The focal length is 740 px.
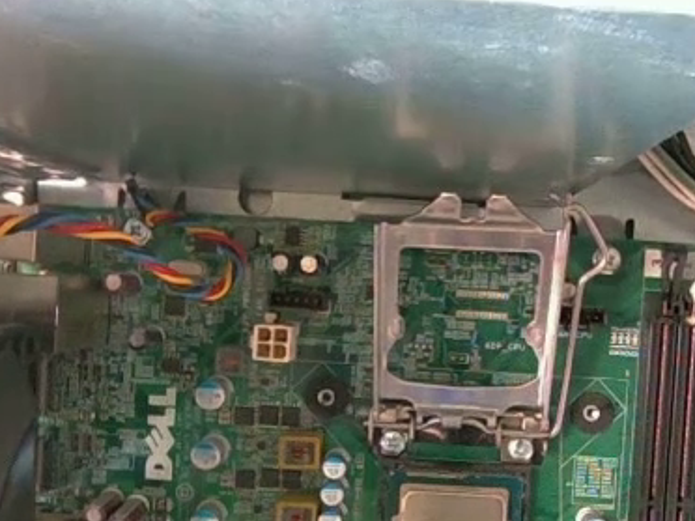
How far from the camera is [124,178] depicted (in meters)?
0.217

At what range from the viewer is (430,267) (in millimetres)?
209

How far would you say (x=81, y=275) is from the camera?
8.15 inches

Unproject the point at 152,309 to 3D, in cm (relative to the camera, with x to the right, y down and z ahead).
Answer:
(-5.5, 1.4, 21.6)

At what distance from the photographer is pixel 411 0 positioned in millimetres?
71

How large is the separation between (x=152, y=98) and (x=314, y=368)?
109mm

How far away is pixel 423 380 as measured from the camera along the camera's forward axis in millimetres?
208

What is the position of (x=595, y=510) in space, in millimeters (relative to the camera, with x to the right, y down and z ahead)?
(70, 71, 200)

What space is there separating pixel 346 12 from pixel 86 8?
0.091ft

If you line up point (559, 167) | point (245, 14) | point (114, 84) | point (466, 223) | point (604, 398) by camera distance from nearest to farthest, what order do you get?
point (245, 14) < point (114, 84) < point (559, 167) < point (466, 223) < point (604, 398)

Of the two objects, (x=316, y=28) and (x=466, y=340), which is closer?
(x=316, y=28)

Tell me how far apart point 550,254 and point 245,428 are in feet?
0.323

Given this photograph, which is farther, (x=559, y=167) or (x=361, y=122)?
(x=559, y=167)

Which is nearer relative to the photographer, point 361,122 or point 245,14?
point 245,14

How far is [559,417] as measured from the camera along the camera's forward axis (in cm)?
19.7

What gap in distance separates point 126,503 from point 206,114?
0.420ft

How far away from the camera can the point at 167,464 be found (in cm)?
21.3

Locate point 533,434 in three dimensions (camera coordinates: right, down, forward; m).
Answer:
(0.052, 0.048, 0.199)

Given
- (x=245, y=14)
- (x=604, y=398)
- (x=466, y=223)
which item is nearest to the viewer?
(x=245, y=14)

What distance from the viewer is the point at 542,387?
0.634 ft

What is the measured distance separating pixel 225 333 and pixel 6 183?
74 mm

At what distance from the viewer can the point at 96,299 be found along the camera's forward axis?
213 mm

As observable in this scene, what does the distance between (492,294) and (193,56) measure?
5.17 inches
